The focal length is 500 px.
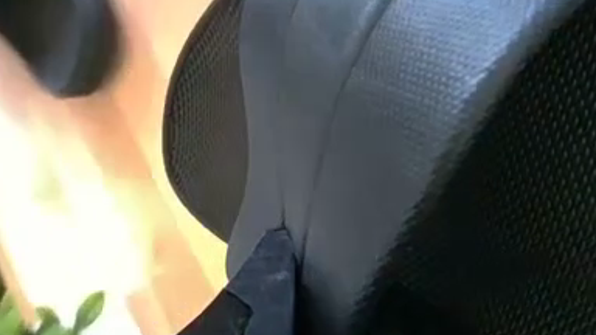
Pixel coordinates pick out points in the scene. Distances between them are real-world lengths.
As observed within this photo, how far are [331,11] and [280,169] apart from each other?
34 mm

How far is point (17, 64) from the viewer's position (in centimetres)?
38.6

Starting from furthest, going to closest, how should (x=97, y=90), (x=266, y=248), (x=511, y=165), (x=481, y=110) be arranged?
(x=97, y=90) > (x=511, y=165) > (x=266, y=248) > (x=481, y=110)

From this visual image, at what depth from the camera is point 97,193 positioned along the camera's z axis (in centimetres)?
35.9

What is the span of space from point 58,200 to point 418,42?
1.239 ft

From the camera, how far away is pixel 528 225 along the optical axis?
125mm

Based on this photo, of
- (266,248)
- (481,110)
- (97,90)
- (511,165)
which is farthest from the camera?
(97,90)

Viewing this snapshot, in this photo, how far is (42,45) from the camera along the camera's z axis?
322 mm

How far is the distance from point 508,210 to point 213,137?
3.15 inches

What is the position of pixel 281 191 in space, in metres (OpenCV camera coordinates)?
(-0.004, 0.005, 0.107)

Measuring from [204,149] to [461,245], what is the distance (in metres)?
0.075

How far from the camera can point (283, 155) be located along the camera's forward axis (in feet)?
0.352

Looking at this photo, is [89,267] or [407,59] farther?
[89,267]

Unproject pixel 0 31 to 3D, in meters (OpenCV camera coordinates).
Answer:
(-0.217, -0.099, 0.347)

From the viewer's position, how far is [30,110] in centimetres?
38.7

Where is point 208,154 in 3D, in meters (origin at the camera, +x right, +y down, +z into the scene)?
(-0.027, -0.004, 0.147)

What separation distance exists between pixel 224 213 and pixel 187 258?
0.183 meters

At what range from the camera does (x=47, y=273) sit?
41.1 centimetres

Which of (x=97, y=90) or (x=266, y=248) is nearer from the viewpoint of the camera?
(x=266, y=248)

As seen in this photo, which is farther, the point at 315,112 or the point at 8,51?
the point at 8,51

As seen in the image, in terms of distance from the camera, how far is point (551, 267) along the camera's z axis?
0.126 metres

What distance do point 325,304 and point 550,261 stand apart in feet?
0.235

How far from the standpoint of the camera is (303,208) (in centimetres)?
9.4
